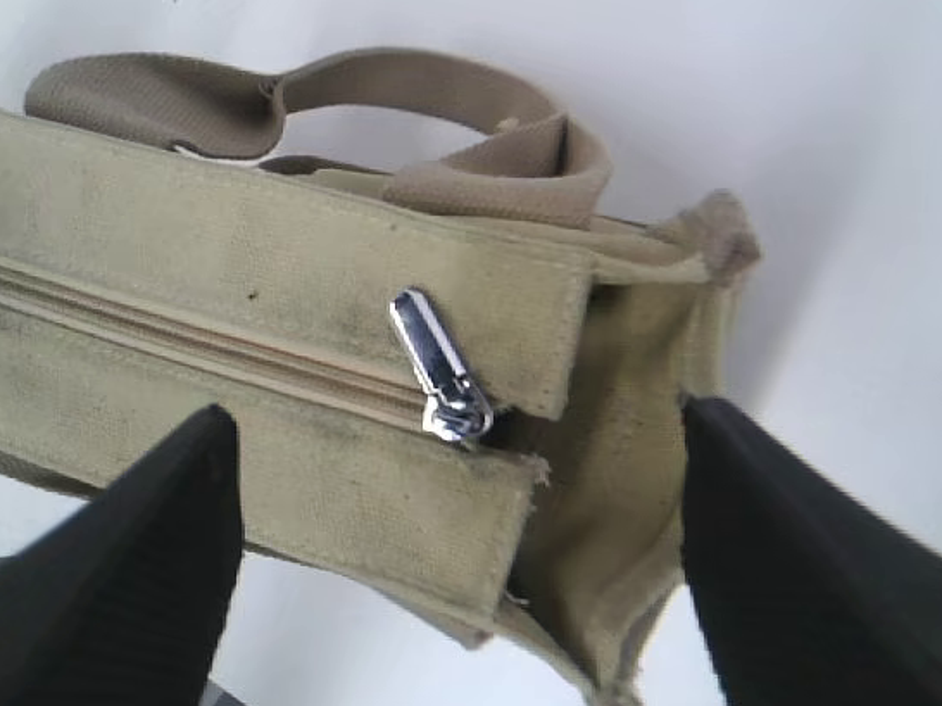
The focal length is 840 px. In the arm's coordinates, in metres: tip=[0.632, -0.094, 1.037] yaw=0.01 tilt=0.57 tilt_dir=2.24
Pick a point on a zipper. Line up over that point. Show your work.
Zipper: at (440, 411)
Spot straight below the gripper: (598, 400)
Error right in the picture ≈ -0.030 m
Error up in the picture ≈ -0.001 m
Picture right, in the arm's axes = (cos(yaw), sin(yaw)) = (cos(0.01), sin(0.01)) = (1.000, 0.010)
Picture up, in the arm's axes = (-sin(yaw), cos(yaw)) = (-0.010, 1.000)
Move = error right × picture right + error up × picture up = -0.030 × (1.000, 0.010) + (-0.001) × (-0.010, 1.000) = (-0.030, -0.001) m
New position = tip + move = (0.632, -0.094) + (-0.030, -0.001) = (0.602, -0.095) m
Distance to move = √((-0.030)² + (-0.001)²) = 0.030 m
Lined up already (within 0.02 m)? 0.030 ≥ 0.02, so no
